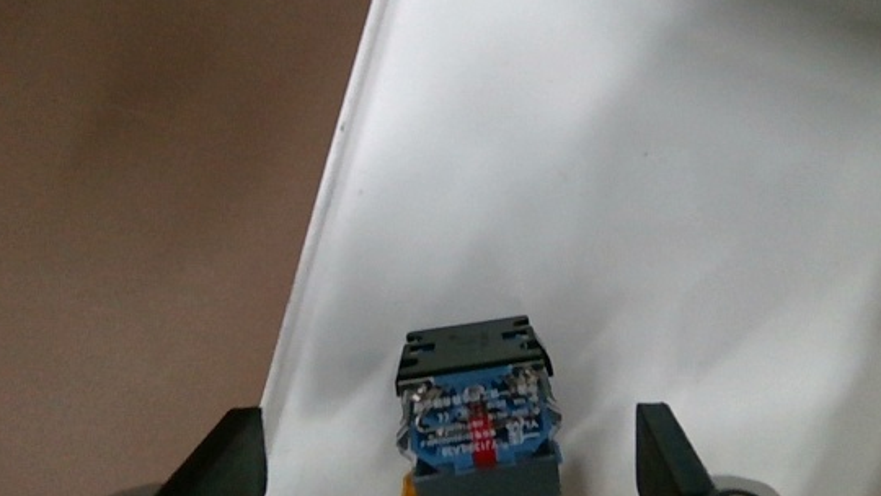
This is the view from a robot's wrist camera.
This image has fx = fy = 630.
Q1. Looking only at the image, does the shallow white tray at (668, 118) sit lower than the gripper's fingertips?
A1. No.

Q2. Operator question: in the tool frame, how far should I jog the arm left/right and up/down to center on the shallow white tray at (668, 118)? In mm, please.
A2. To center the shallow white tray at (668, 118) on the tool axis, the gripper moves 59 mm right and 77 mm up.

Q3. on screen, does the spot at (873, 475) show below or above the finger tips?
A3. In the shot, the spot at (873, 475) is below the finger tips.

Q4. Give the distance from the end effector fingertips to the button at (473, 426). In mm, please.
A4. Close to 14 mm.

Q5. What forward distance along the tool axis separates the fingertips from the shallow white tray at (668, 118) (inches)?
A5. Still 0.7 in.

